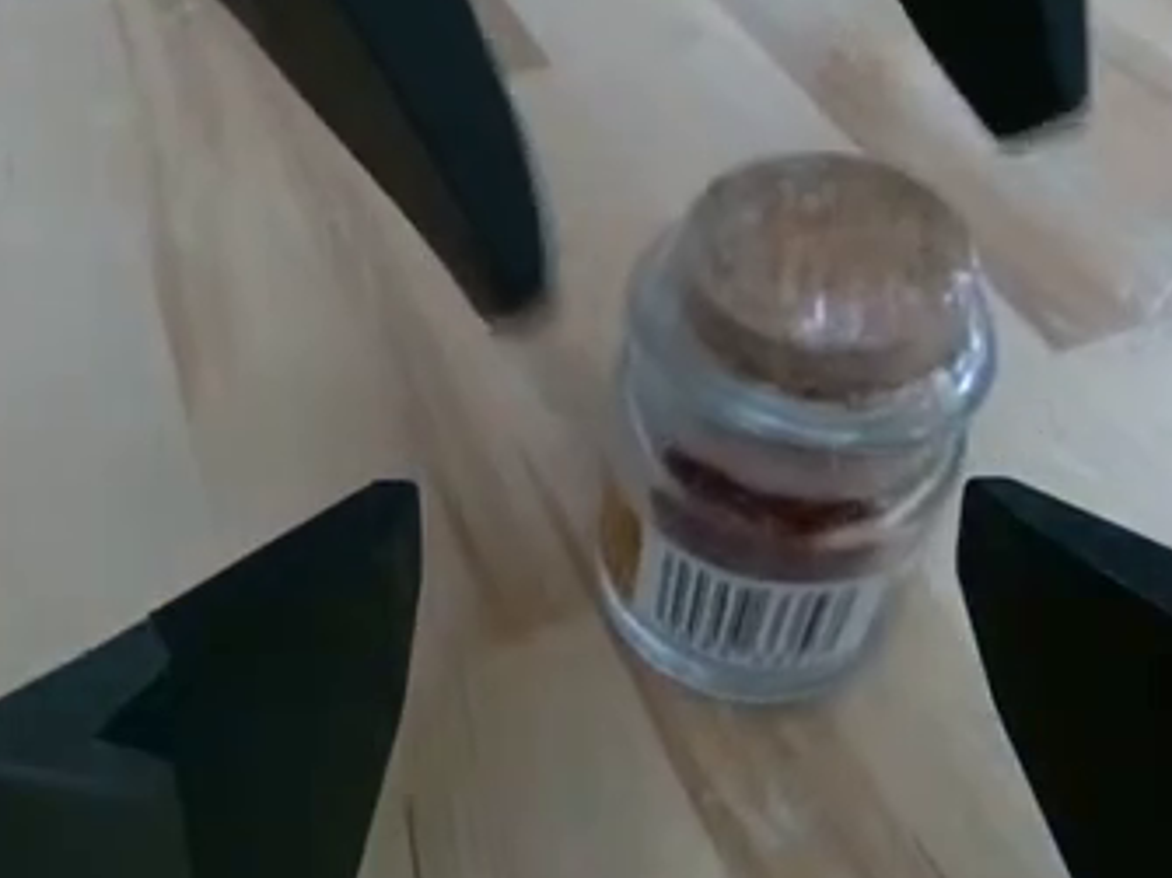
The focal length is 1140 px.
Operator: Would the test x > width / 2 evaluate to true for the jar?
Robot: Yes.
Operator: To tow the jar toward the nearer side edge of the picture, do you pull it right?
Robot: Yes.
